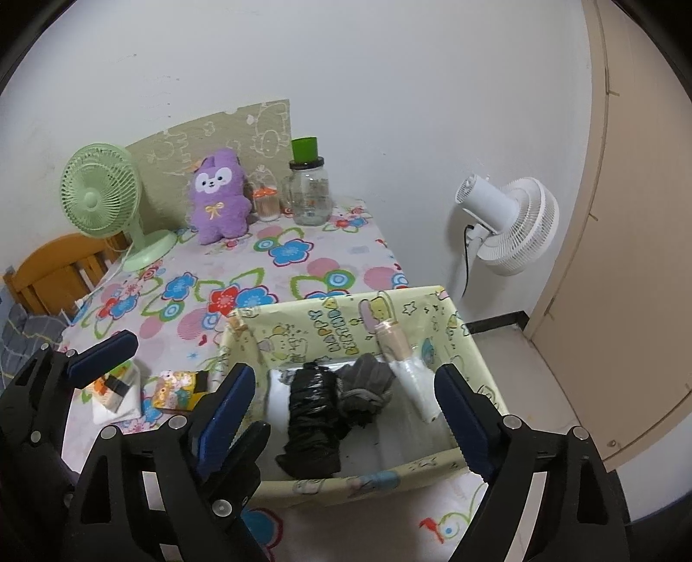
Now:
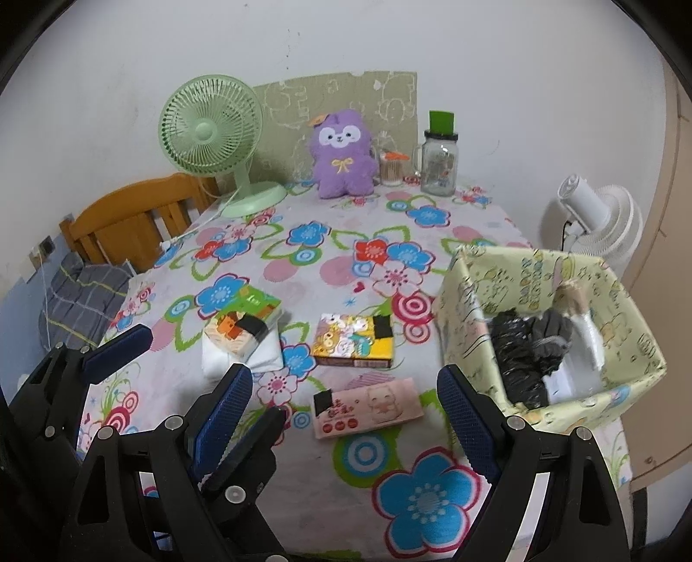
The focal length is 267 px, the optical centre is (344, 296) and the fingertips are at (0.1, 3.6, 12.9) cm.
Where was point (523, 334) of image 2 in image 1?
[323, 387]
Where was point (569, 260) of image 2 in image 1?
[382, 300]
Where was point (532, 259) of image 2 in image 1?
[322, 309]
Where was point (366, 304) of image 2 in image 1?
[205, 357]
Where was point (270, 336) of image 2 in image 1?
[131, 390]
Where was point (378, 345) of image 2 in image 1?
[193, 399]
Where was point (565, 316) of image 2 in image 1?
[381, 363]
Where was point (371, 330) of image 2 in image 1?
[193, 385]
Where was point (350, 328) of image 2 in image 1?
[180, 383]
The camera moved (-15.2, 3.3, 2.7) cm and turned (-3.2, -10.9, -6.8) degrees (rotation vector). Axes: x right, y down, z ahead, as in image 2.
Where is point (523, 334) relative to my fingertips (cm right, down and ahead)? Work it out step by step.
Same point in image 1: (323, 387)
Lens distortion: too large to triangulate
Depth ≈ 20.5 cm
Right of the camera ≈ 16.6 cm
Down from the camera ≈ 3.6 cm
Offset = (right, down, depth) - fingertips = (16.6, 3.6, 20.5) - (0.1, 3.6, 12.9) = (16.5, 0.0, 7.6) cm
Would the fingertips close on that exact spot? no
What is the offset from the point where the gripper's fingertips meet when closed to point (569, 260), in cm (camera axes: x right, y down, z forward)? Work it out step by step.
Same point in image 1: (382, 300)
Lens distortion: too large to triangulate
Depth ≈ 19.6 cm
Right of the camera ≈ 22.8 cm
Down from the camera ≈ -3.6 cm
Offset = (right, down, depth) - fingertips = (22.8, -3.6, 19.6) - (0.1, 3.6, 12.9) = (22.7, -7.2, 6.7) cm
Would the fingertips close on that exact spot? no
